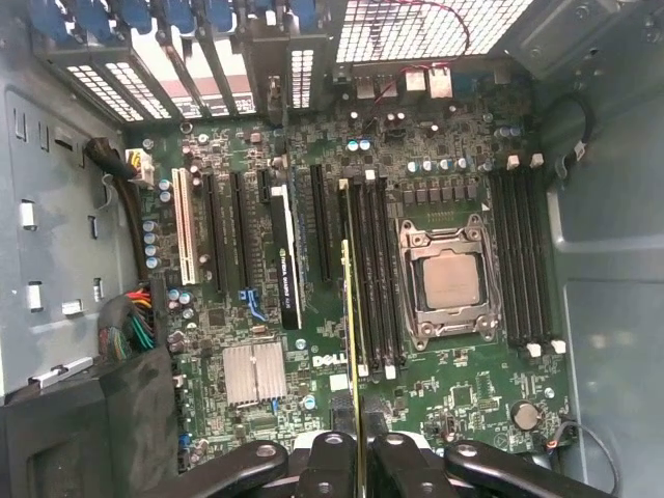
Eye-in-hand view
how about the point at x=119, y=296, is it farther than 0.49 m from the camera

no

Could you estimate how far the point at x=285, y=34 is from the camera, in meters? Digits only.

0.214

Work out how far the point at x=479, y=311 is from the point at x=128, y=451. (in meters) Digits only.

0.255

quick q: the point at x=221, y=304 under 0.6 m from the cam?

yes

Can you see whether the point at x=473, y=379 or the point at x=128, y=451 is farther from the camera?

point at x=473, y=379

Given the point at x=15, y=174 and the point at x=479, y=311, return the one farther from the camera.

point at x=479, y=311

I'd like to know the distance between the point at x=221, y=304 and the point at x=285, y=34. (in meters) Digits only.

0.192

